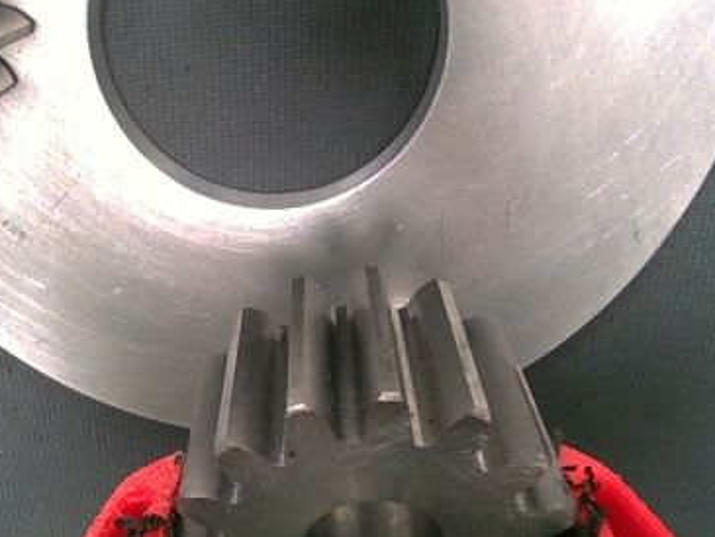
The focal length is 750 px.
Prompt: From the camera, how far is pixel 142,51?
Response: Looks like 11.1 cm.

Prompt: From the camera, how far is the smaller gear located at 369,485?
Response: Looks like 7.5 cm.

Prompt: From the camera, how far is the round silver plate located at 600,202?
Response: Looks like 11.8 cm.

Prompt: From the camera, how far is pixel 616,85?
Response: Looks like 11.0 cm.

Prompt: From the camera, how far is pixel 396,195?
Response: Looks like 11.6 cm.

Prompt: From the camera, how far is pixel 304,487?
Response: Looks like 7.5 cm.

